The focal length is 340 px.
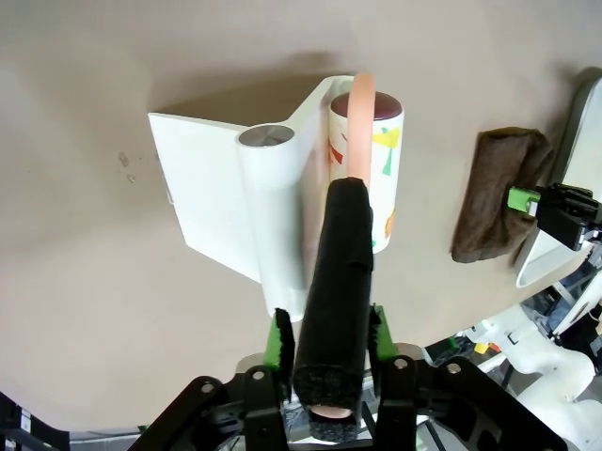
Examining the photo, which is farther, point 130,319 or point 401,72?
point 130,319

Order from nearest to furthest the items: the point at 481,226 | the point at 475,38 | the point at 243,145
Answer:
the point at 243,145, the point at 475,38, the point at 481,226

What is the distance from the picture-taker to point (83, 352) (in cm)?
28.9

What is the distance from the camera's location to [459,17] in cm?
19.5

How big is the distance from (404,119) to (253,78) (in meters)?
0.122

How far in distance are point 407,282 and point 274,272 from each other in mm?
268

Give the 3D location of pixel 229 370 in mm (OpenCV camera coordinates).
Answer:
(-98, 160, 396)

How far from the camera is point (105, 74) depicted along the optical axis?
0.499 ft

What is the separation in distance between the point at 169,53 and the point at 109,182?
0.093 m

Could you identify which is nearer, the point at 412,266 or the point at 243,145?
the point at 243,145

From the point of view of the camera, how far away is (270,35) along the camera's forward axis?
173mm

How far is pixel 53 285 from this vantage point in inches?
8.90

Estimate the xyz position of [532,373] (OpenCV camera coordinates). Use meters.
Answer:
(0.602, 0.350, 0.722)

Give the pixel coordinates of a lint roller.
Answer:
(369, 174)

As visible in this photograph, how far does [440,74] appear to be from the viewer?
0.739ft

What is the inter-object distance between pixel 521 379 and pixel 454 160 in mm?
804

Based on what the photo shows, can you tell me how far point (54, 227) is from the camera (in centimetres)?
19.8

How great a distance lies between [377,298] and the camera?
1.301 feet
